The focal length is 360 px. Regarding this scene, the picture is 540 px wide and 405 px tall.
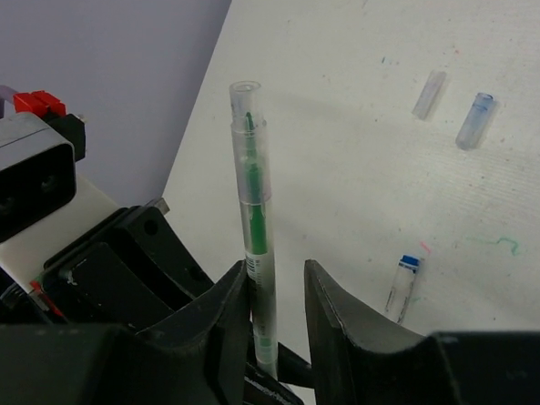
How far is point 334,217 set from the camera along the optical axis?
36.8 centimetres

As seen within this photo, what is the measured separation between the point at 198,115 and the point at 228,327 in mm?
581

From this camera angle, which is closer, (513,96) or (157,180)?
(513,96)

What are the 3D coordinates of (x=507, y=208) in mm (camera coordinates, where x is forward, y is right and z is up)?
(255, 174, -5)

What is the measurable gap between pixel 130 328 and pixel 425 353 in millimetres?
148

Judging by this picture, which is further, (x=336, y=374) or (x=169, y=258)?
(x=169, y=258)

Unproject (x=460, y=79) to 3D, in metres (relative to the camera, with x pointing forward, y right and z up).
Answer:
(0.299, 0.161, 0.104)

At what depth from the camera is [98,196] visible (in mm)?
182

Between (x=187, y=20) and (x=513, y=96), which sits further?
(x=187, y=20)

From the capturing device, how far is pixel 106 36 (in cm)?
56.2

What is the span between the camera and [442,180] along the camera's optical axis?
294 millimetres

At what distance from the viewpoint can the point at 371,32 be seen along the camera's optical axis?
1.240 ft

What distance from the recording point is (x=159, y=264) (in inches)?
6.80

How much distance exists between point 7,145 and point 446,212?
0.941 ft

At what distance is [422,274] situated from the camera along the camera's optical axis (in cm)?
29.2

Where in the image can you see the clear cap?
[244,99]

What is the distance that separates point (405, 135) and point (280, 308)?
0.739 feet

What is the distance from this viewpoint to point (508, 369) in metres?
0.031
